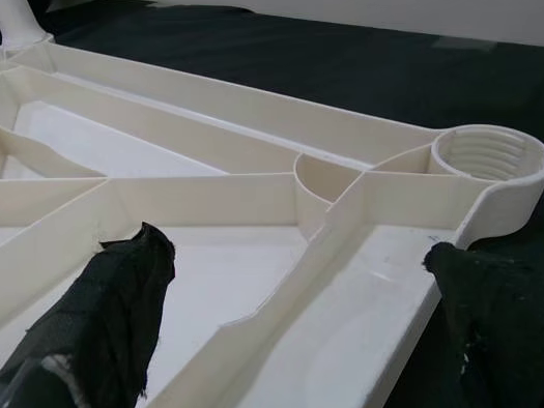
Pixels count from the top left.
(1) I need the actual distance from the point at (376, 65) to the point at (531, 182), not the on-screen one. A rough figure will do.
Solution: 0.23 meters.
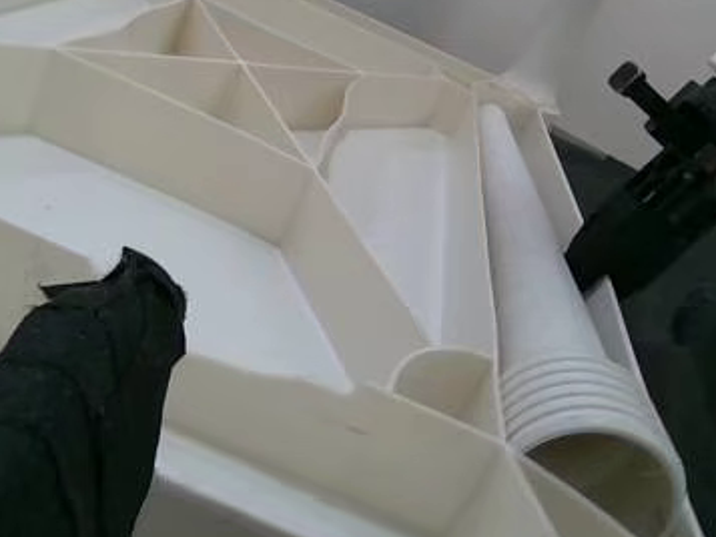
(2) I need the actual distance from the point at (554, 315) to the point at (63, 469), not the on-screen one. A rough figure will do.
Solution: 0.21 meters.
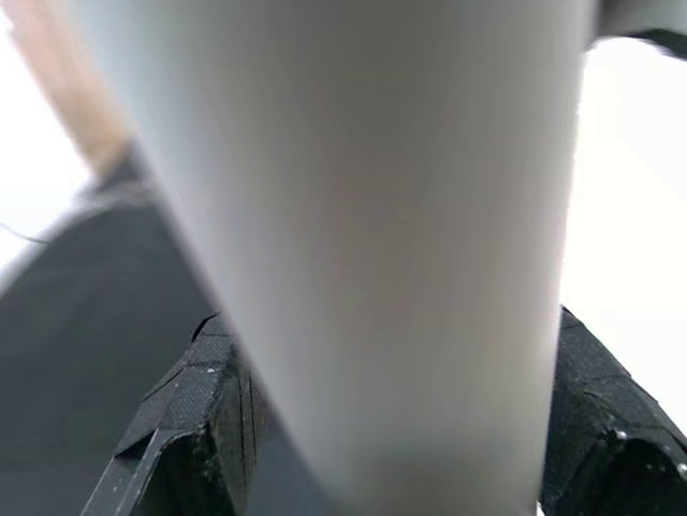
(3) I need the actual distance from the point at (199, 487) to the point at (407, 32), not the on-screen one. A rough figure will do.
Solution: 0.06 meters.
